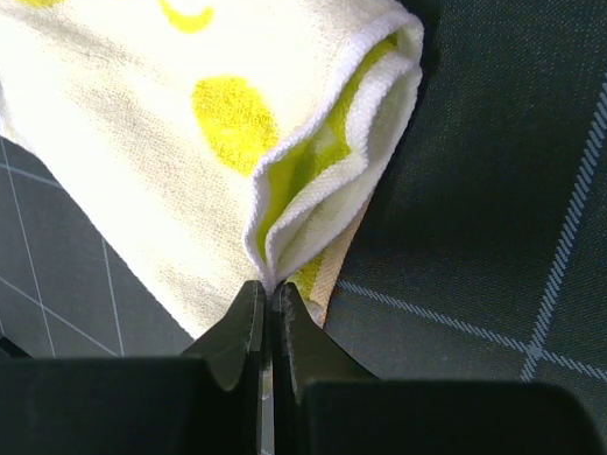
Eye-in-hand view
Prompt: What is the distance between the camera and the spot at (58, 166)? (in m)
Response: About 0.202 m

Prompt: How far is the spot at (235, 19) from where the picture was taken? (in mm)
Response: About 132 mm

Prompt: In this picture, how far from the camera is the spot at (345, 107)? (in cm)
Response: About 11.7 cm

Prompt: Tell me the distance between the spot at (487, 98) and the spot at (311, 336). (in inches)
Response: About 2.9 in

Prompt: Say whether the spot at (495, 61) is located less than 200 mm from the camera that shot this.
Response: Yes

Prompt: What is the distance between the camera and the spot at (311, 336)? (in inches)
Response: About 3.8 in

